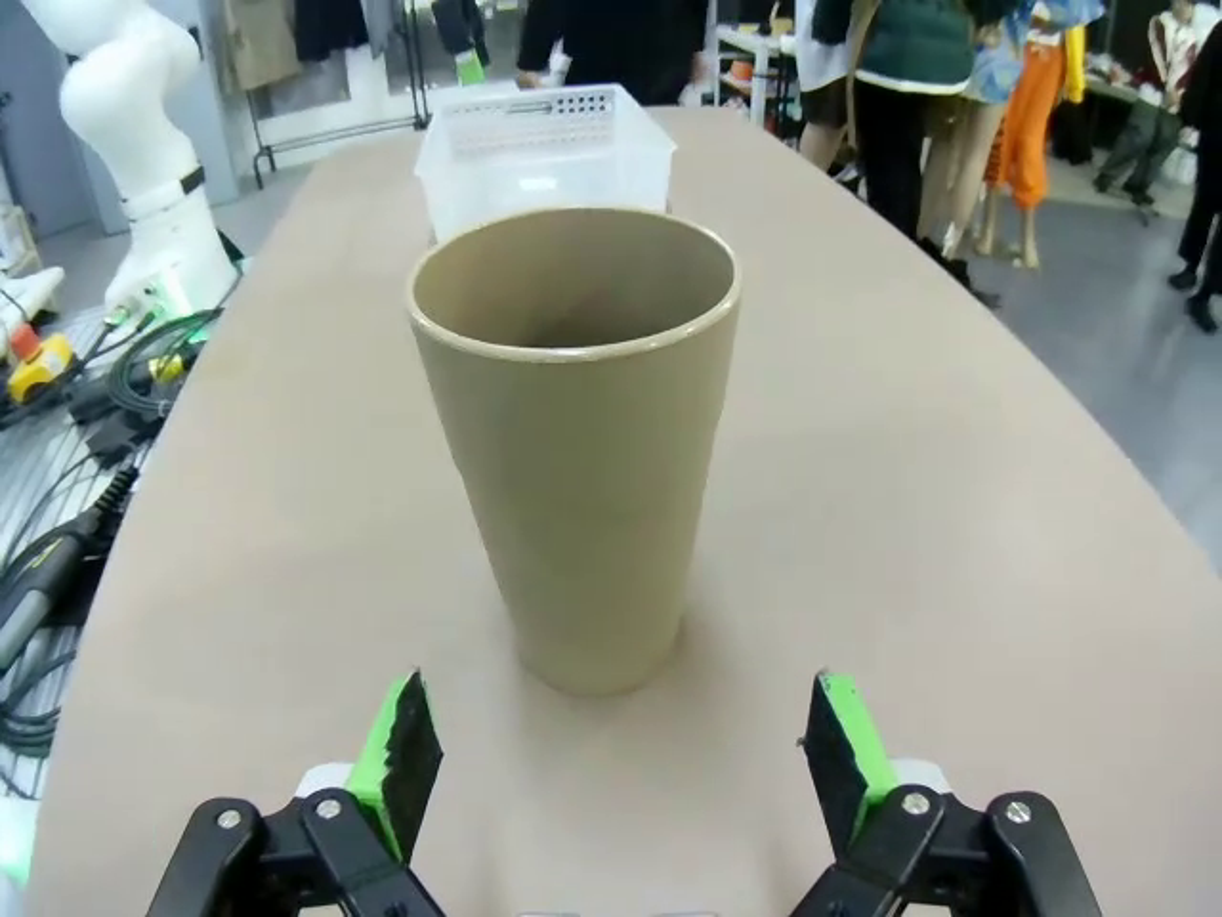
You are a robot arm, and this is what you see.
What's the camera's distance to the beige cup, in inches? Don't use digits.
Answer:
Seven inches.
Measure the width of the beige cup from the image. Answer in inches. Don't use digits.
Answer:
Three inches.
